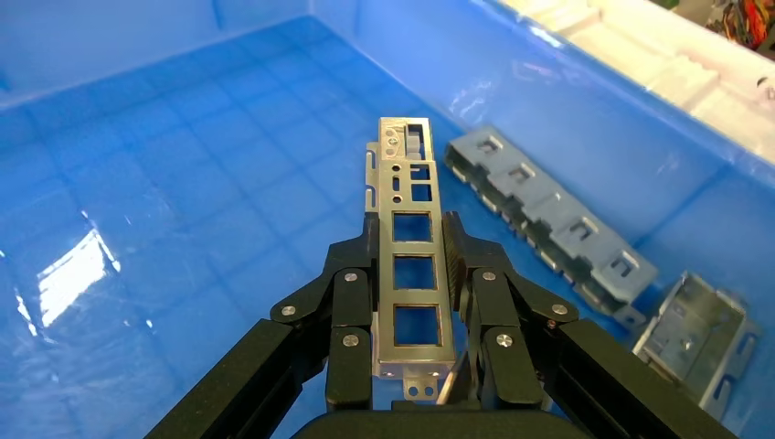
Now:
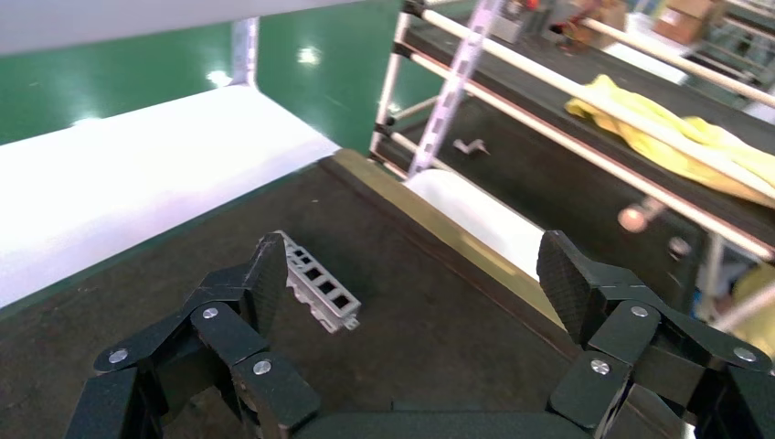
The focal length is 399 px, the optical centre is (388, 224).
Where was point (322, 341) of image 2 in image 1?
out of view
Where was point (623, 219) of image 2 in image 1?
out of view
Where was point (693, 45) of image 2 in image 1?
out of view
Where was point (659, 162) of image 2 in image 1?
out of view
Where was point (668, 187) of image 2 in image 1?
out of view
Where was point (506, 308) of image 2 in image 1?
out of view
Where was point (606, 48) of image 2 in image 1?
out of view
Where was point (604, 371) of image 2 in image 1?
on the gripper
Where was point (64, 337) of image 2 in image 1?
out of view
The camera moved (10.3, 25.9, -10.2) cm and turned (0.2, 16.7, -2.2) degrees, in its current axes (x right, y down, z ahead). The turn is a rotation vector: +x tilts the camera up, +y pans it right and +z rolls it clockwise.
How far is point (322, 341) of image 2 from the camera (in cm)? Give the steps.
Same point in image 1: out of view, so can't triangulate
Estimated depth ~ 37.5 cm
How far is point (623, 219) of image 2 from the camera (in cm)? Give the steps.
Same point in image 1: out of view, so can't triangulate
Estimated depth ~ 133.5 cm
